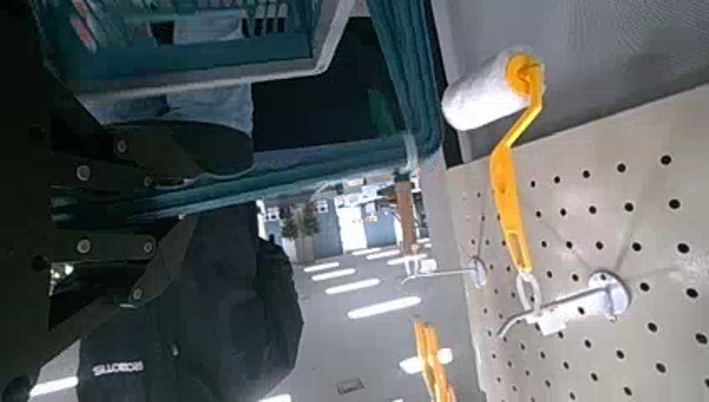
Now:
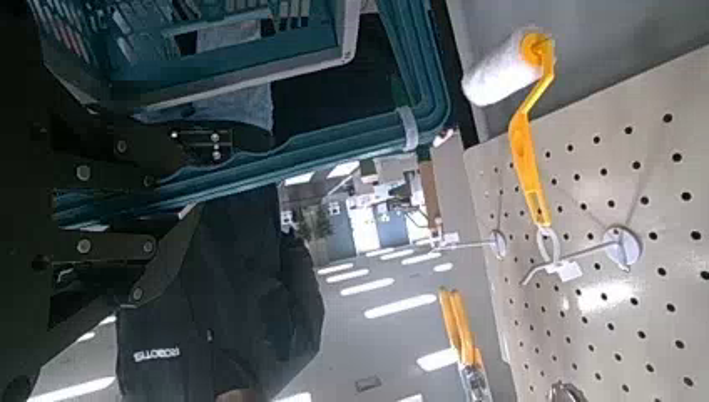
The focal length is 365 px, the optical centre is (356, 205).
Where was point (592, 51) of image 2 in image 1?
[585, 74]
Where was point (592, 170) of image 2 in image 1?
[580, 206]
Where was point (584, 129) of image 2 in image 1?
[573, 161]
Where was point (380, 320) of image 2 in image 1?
[364, 321]
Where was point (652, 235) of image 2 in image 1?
[644, 286]
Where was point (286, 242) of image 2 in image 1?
[264, 249]
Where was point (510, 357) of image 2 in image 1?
[487, 389]
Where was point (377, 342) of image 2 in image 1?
[360, 344]
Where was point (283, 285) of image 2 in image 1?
[258, 296]
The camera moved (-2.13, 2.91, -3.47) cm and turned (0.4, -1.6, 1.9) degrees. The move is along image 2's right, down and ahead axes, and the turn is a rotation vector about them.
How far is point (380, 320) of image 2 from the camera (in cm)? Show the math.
Same point in image 1: (364, 321)
Lens distortion: small
With the camera's turn undone = (364, 321) rotated by (-0.4, 1.6, -1.9) degrees = (378, 323)
Disparity in y = 323 - 320 = 3 px, too small to triangulate
Depth: about 409.6 cm
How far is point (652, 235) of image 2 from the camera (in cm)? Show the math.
Same point in image 1: (644, 286)
Lens distortion: small
With the camera's turn undone = (644, 286) rotated by (-0.4, 1.6, -1.9) degrees = (664, 281)
Disparity in y = 281 - 235 = 46 px
Pixels from centre = 281 - 205 = 76 px
Depth = (focal length * move down - pixels from centre * move ahead) / disparity = (365 * 2.91 - 76 * (-3.47)) / 46 = (1062.15 - (-263.72)) / 46 = 1325.87 / 46 = 28.8 cm
